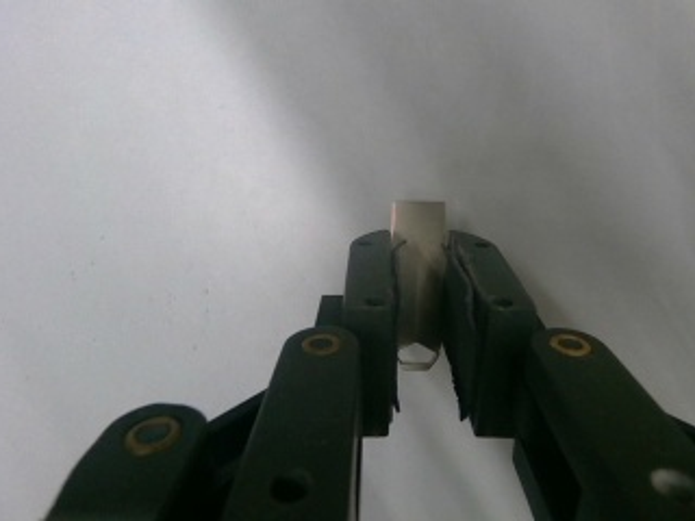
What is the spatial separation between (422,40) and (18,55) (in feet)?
0.385

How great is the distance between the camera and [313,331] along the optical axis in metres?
0.077

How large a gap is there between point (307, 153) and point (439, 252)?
0.175ft

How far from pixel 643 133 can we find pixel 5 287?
0.598ft

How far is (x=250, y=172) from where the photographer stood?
134mm

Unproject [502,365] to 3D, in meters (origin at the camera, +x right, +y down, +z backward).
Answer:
(0.026, 0.017, -0.076)

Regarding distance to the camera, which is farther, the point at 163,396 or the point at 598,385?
the point at 163,396

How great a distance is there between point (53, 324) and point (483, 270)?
118mm

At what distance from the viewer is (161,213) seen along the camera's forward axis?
135 mm

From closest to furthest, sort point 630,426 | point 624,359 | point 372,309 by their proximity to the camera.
point 630,426
point 372,309
point 624,359

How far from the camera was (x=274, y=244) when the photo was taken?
132 mm

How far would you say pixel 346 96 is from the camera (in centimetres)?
13.3

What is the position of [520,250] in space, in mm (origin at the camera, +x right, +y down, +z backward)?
(47, -3, -124)

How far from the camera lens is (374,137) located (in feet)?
0.430

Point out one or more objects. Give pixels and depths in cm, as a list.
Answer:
- small pale metal clip [420,261]: 10.0 cm

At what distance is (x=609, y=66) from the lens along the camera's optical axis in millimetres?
125

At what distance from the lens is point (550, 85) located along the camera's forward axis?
12.7 cm

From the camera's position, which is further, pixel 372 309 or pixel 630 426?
pixel 372 309
